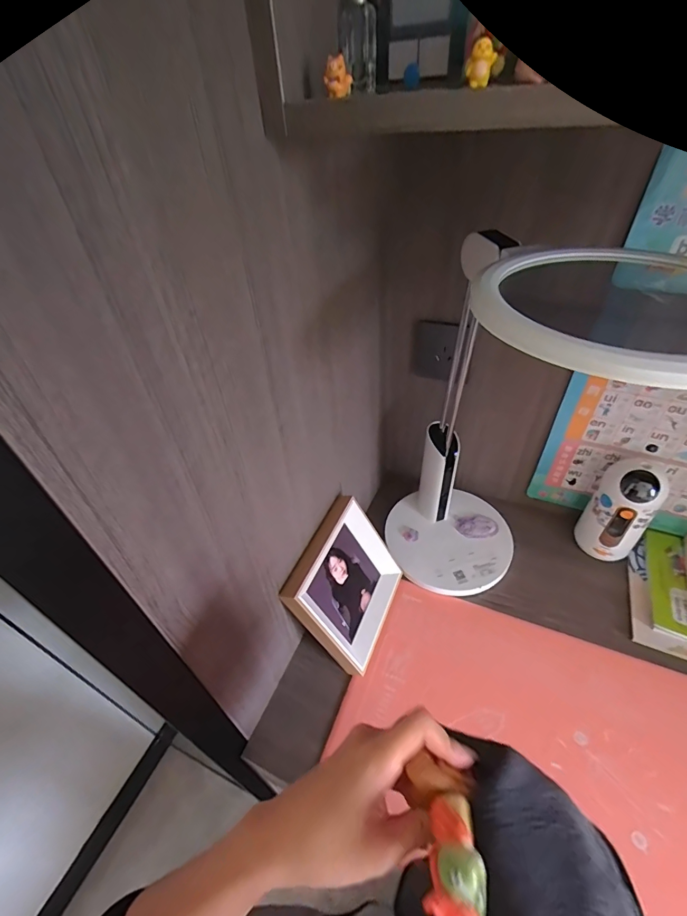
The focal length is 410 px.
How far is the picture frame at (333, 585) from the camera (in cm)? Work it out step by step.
Edges: (339, 496), (361, 675)
True size ≈ 25.8 cm
Size in the image = √((361 − 339)² + (675 − 496)²) = 180 px
Distance = focal length × true size ÷ size in the image = 410 × 25.8 ÷ 180 = 58.8 cm
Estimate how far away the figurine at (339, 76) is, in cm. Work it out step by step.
Edges: (329, 55), (343, 99)
True size ≈ 3.0 cm
Size in the image = √((343 − 329)² + (99 − 55)²) = 46 px
Distance = focal length × true size ÷ size in the image = 410 × 3.0 ÷ 46 = 26.7 cm
